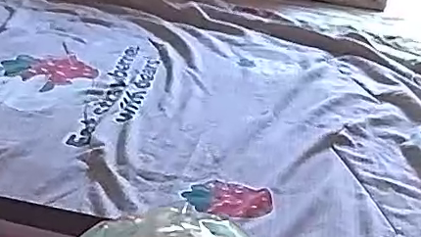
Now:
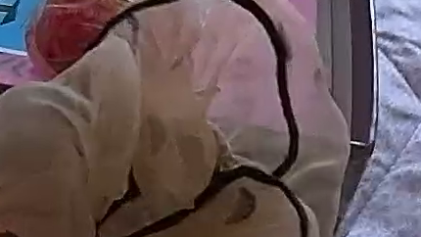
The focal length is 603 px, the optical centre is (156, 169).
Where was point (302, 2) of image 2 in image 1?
out of view
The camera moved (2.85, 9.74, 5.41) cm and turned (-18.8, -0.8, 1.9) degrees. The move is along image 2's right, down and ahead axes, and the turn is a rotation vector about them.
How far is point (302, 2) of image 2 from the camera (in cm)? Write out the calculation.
Match in image 1: out of view, so can't triangulate
Depth by eye ~ 25.7 cm
